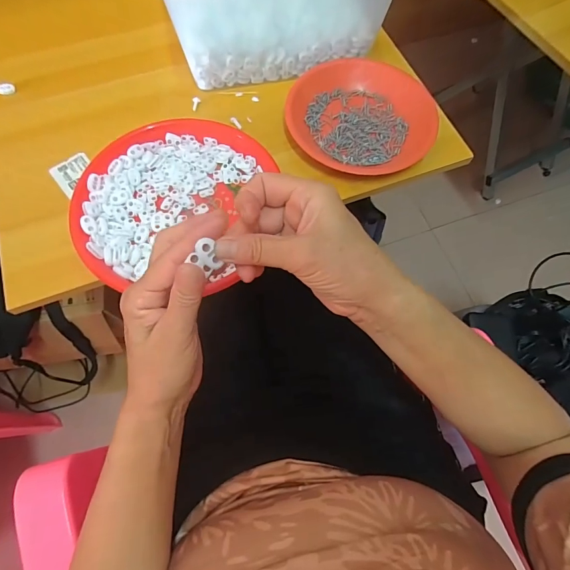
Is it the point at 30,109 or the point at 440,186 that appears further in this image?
the point at 440,186

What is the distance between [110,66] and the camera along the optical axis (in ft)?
1.782

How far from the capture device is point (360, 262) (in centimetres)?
22.5

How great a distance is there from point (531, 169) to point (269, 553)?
1184 mm

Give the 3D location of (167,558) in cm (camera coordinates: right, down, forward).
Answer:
(-9.6, 22.3, 30.1)

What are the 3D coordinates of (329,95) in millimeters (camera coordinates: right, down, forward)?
(61, -262, 510)

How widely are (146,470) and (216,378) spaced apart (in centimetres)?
22.1

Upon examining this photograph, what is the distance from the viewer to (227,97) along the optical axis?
1.681ft

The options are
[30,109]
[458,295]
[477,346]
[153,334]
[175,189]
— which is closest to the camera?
[153,334]

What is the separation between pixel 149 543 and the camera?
0.275m

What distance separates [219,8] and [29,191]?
0.365 m

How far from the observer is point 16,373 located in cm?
84.9

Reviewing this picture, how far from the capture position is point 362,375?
0.478m

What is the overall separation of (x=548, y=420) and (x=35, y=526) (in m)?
0.450

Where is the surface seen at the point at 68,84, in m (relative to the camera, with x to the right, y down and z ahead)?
(-0.310, -0.287, 0.528)

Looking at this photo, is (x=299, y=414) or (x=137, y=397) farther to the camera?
(x=299, y=414)

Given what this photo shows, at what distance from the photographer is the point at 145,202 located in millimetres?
446

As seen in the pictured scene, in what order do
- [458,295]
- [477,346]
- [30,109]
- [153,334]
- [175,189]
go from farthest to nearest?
[458,295]
[30,109]
[175,189]
[477,346]
[153,334]

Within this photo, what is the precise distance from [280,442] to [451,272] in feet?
2.315

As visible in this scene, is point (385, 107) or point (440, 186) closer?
point (385, 107)

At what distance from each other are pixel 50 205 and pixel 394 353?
0.488 meters

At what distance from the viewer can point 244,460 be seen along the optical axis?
470 millimetres

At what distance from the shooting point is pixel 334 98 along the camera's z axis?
20.02 inches
